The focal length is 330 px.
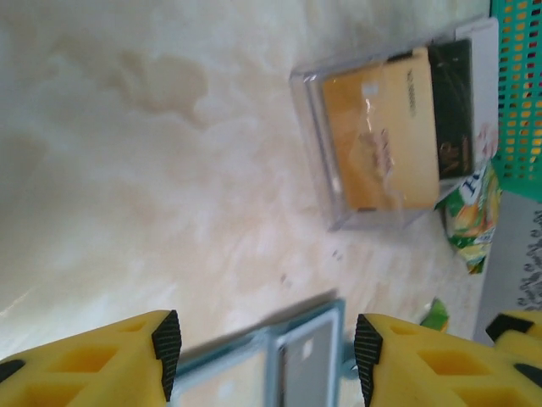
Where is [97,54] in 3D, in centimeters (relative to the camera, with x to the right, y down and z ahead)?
(-6.1, -5.5, 12.1)

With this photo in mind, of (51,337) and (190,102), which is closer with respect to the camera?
(51,337)

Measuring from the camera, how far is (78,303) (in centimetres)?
12.7

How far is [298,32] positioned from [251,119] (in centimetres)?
6.1

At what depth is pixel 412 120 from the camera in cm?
18.5

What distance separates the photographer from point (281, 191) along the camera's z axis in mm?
195

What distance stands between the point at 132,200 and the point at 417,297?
0.323 m

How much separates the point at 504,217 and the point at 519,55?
0.335 m

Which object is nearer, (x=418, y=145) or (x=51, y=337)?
(x=51, y=337)

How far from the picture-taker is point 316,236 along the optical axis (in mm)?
222

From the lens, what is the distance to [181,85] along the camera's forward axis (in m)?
0.144

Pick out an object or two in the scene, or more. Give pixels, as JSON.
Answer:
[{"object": "clear tray", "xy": [321, 144]}]

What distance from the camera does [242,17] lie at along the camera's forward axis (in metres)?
0.161

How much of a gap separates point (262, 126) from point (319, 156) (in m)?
0.050

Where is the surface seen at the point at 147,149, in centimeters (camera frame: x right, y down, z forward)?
(-4.9, -2.3, 13.8)

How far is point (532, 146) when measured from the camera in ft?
1.266

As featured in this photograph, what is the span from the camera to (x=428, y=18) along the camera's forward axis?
11.46 inches

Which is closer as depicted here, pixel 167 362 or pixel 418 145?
pixel 167 362
